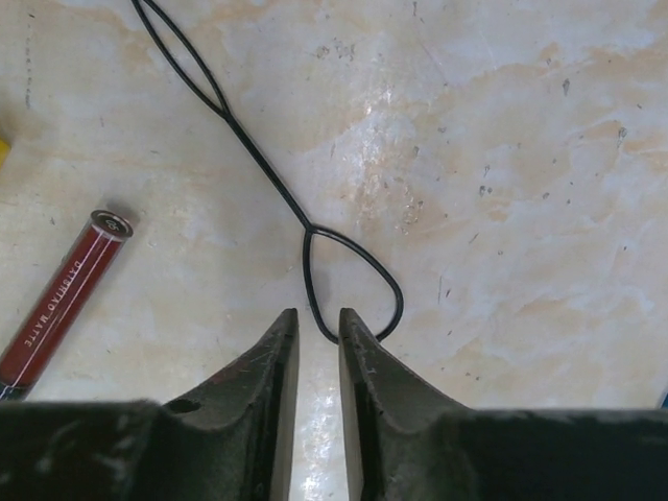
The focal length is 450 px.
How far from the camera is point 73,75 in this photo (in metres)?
0.123

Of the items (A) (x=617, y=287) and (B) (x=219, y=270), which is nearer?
(B) (x=219, y=270)

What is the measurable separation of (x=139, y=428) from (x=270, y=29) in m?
0.120

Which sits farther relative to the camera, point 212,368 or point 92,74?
point 212,368

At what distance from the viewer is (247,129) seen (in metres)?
0.136

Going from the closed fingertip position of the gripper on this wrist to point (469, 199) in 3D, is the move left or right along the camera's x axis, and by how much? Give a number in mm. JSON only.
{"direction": "right", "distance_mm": 52}

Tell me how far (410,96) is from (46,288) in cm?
12.8

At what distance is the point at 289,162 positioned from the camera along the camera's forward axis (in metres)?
0.143

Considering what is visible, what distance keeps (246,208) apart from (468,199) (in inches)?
2.99

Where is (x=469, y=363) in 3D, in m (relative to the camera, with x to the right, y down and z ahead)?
(0.057, 0.048, 0.190)

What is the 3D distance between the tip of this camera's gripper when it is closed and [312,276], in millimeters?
17

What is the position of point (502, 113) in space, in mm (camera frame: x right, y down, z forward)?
(55, -45, 147)

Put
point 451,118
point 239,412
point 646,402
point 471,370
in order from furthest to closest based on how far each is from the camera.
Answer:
point 646,402 → point 471,370 → point 451,118 → point 239,412

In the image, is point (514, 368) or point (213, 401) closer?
point (213, 401)

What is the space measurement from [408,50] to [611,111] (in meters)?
0.075

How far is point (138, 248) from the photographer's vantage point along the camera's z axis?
0.146 meters

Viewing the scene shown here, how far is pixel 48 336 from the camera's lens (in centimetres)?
14.3

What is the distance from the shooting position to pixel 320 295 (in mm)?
164

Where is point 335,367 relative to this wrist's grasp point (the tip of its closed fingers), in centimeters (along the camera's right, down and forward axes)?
(0.5, 2.5, 3.0)

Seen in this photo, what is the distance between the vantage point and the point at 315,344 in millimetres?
173

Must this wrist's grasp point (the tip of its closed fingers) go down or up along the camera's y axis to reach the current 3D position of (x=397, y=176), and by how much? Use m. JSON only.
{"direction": "up", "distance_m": 0.046}

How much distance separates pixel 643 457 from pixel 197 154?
0.131 m

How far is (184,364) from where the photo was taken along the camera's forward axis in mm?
167

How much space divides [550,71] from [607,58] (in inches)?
0.79

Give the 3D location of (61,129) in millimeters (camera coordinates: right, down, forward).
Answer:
(-78, -35, 128)

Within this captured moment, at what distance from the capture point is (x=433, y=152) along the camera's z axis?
0.489ft

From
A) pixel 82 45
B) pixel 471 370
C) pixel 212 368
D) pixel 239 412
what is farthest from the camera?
pixel 471 370
